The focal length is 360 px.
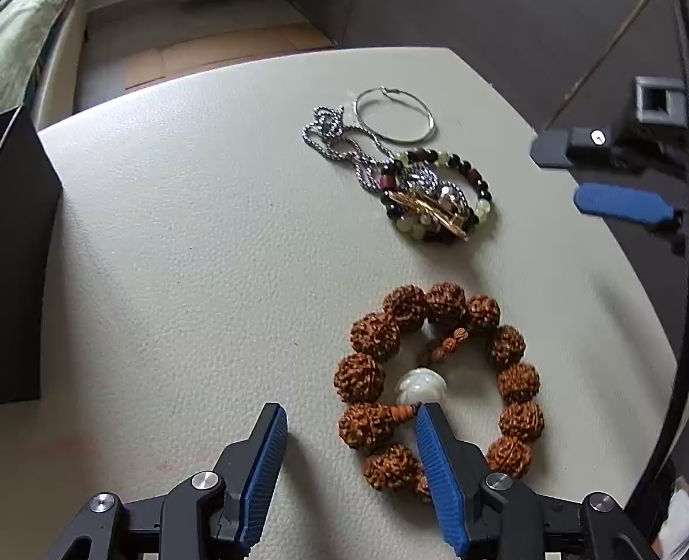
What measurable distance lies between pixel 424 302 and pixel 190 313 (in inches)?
3.62

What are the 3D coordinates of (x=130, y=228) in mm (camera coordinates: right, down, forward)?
(-97, -26, 141)

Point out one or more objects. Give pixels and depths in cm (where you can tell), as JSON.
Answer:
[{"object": "gold charm", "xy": [429, 212], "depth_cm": 16.0}, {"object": "white bead", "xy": [420, 385], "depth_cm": 12.4}, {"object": "white table", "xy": [199, 262], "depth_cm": 14.1}, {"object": "silver chain", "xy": [340, 136]}, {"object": "brown seed-bead bracelet", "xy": [516, 383]}, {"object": "silver hoop", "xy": [393, 116]}]

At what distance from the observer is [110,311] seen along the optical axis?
0.406 feet

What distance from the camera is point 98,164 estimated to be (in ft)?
0.504

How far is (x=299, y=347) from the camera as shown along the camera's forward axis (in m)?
0.134

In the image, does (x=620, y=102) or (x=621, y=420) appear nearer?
(x=621, y=420)

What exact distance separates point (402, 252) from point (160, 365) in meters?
0.113

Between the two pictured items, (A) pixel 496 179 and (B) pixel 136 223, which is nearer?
(B) pixel 136 223

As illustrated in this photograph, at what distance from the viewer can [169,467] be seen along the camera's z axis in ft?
0.339

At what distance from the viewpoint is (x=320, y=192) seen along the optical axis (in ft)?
0.552

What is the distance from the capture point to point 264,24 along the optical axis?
3.402ft

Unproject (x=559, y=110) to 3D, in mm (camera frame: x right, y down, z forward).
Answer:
(365, -304, 492)

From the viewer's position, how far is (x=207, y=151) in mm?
168

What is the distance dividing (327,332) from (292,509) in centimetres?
6.8

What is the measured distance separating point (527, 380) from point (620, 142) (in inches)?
3.98

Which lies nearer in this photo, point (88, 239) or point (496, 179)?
point (88, 239)

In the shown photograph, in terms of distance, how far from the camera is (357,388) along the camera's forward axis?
0.121 meters
